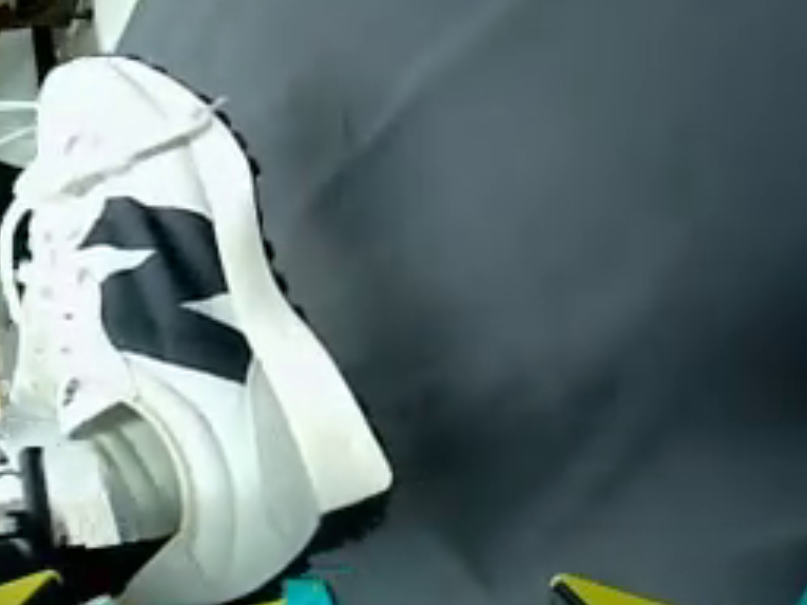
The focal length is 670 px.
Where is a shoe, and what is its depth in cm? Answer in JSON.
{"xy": [162, 327], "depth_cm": 26.3}
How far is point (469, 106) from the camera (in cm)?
34.4
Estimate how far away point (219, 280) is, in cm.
28.4
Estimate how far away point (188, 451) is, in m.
0.251
